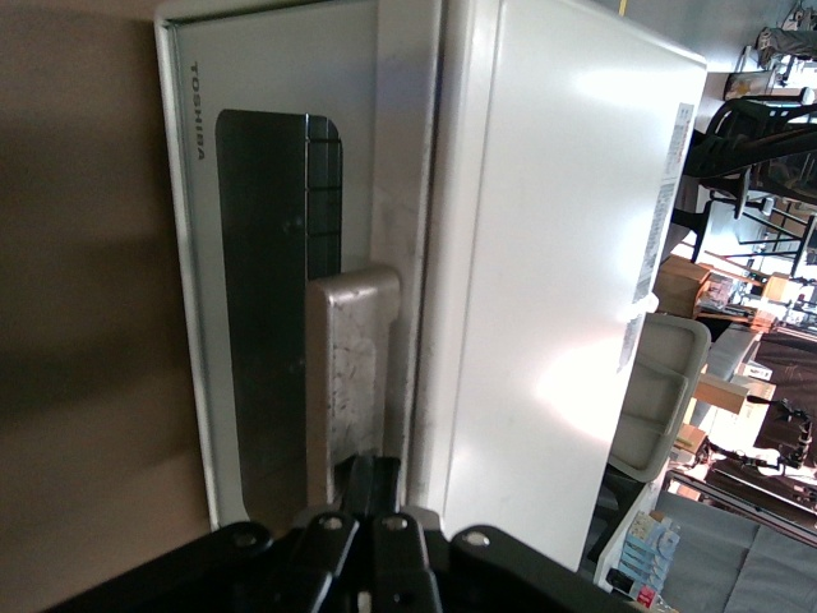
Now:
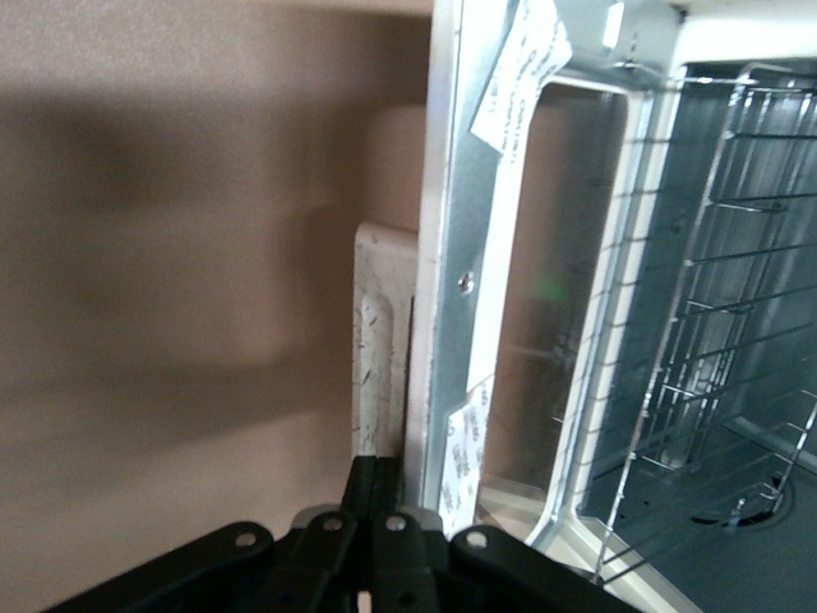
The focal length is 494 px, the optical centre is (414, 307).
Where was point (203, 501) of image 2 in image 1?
out of view
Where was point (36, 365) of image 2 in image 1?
out of view
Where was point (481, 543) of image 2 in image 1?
on the gripper
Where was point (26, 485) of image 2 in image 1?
out of view
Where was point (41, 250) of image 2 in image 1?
out of view
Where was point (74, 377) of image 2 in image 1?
out of view
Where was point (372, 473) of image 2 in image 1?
on the gripper
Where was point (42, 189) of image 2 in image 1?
out of view
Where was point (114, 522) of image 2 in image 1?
out of view
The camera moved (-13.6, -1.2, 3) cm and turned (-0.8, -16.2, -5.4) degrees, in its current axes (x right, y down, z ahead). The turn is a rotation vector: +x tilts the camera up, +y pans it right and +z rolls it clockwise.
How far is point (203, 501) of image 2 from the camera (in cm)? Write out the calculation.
Match in image 1: out of view, so can't triangulate
Depth by eye ≈ 22.0 cm
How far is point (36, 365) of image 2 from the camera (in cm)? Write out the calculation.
Match in image 1: out of view, so can't triangulate
Depth by eye ≈ 16.7 cm
